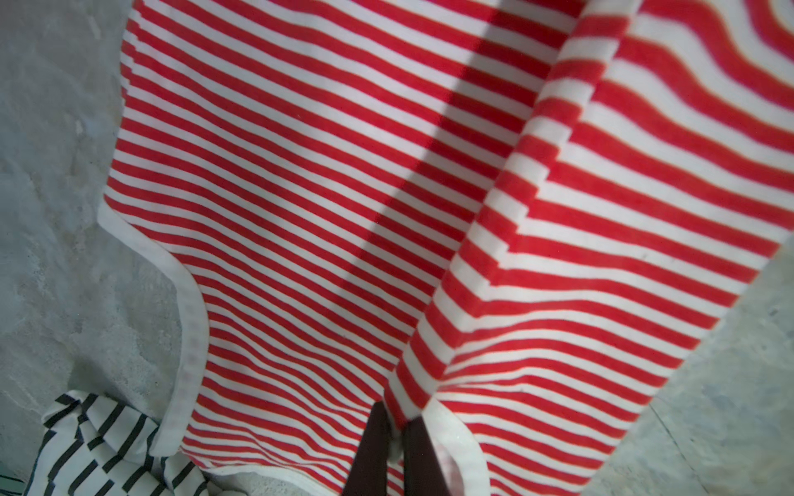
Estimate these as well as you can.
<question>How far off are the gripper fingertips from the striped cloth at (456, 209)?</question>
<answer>~75 mm</answer>
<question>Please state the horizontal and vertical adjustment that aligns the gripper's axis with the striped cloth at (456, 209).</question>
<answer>right: 27 mm and up: 52 mm</answer>
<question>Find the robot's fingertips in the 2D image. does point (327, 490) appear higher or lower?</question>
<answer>lower</answer>
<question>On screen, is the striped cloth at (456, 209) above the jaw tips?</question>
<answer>yes</answer>
